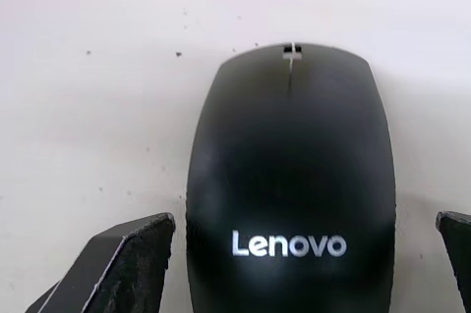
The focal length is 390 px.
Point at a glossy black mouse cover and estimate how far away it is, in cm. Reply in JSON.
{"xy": [292, 234], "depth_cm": 8.8}
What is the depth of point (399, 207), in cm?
10.8
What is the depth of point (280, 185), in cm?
9.2
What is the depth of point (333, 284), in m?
0.09
